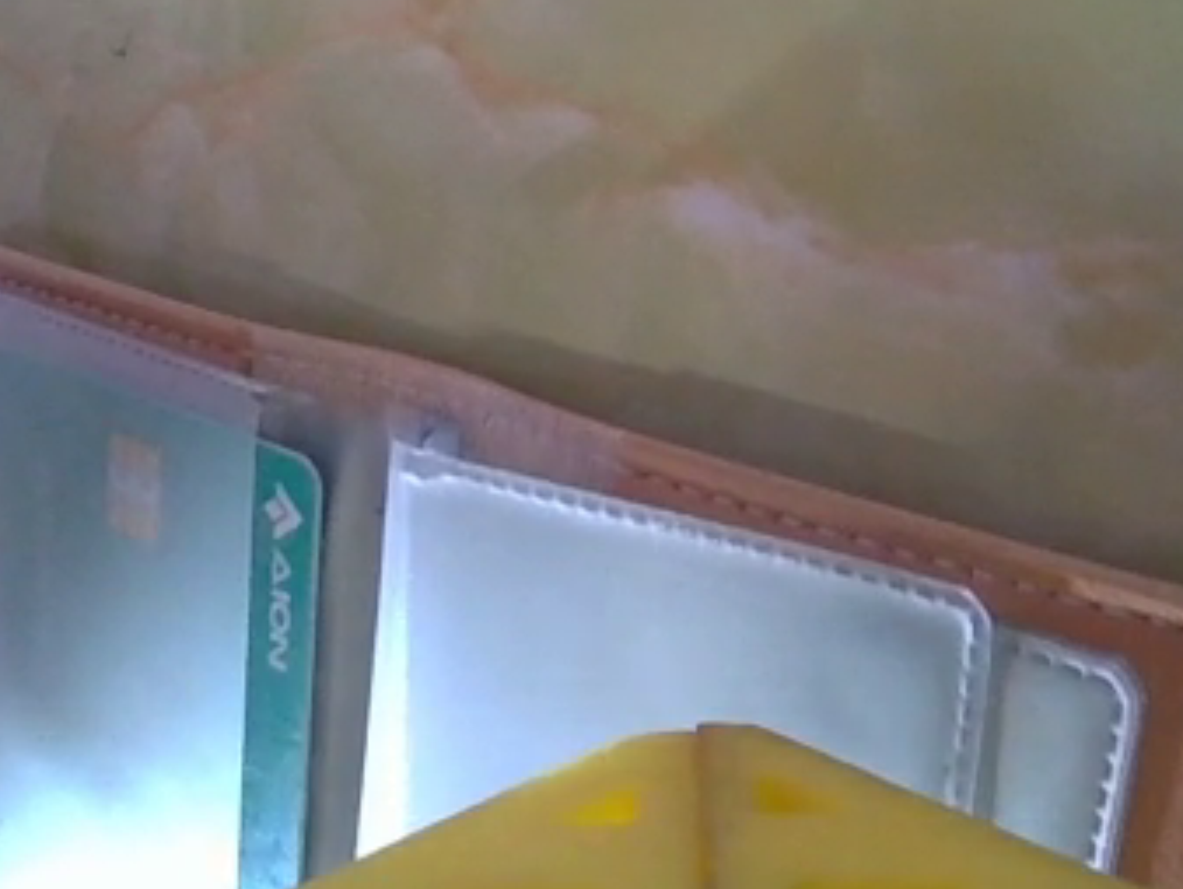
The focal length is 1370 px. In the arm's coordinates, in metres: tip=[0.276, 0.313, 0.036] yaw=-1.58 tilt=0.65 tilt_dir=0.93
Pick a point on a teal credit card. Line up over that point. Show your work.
Teal credit card: pixel (285, 512)
Where the gripper would land: (824, 696)
Offset right in the image ≈ -0.058 m
Offset up in the image ≈ 0.009 m
Image right, in the arm's axes = (cos(yaw), sin(yaw)) = (cos(-1.58), sin(-1.58)) = (-0.009, -1.000)
Image up, in the arm's axes = (-sin(yaw), cos(yaw)) = (1.000, -0.009)
Move = offset right · image right + offset up · image up = -0.058 · (-0.009, -1.000) + 0.009 · (1.000, -0.009) = (0.010, 0.058) m
Target = tip + move = (0.276, 0.313) + (0.010, 0.058) = (0.286, 0.371) m
Length of the move = √(0.010² + 0.058²) = 0.059 m
Lined up before moving (within 0.02 m)? 0.059 ≥ 0.02, so no
